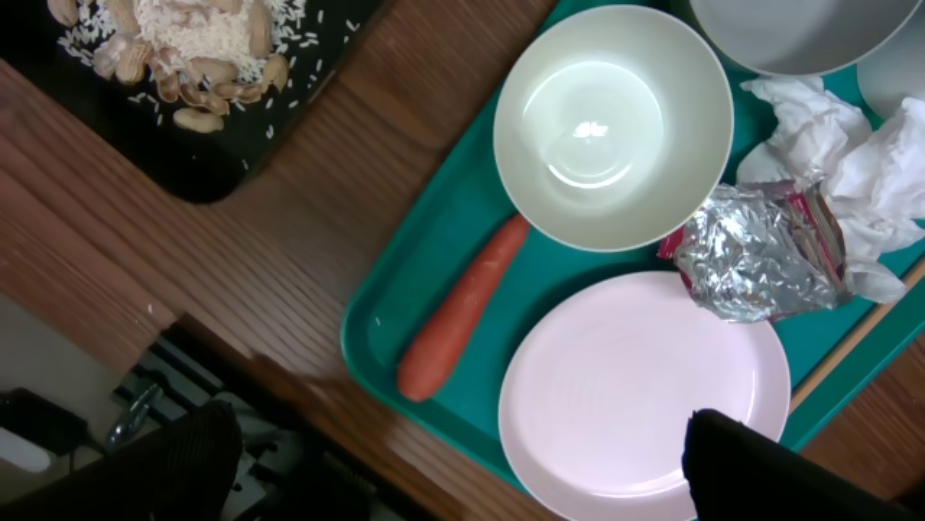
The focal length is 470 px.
- range to the black tray at (239, 145) from gripper tips: 24.7 cm
- left/right shift for the creased silver foil wrapper at (752, 261): Right 15.6 cm
- end effector to the creased silver foil wrapper at (752, 261) axial: 15.6 cm
- required lateral move for the glossy white bowl at (610, 122): Right
- distance, fingertips to the orange carrot at (463, 306): 18.4 cm
